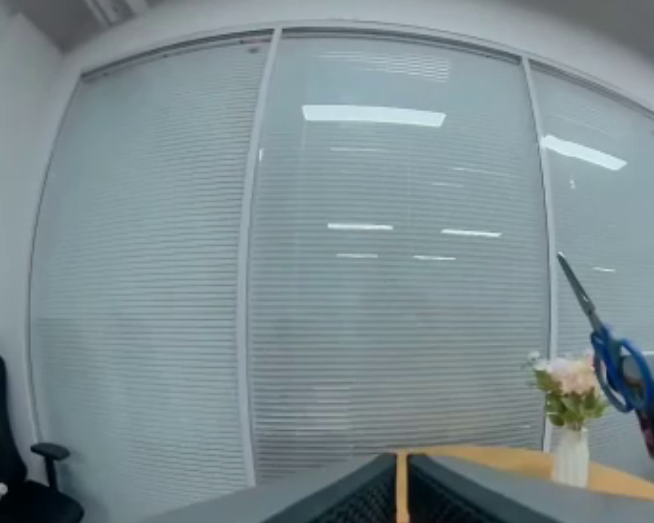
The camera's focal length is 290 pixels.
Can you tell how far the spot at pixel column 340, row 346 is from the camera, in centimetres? 89.6
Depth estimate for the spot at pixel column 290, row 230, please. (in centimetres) 98.4
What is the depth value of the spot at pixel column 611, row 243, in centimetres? 86.5
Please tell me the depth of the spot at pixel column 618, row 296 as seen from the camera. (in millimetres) 818
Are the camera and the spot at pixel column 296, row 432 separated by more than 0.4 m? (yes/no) Yes.
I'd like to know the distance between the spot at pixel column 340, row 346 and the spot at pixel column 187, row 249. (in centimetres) 62.3
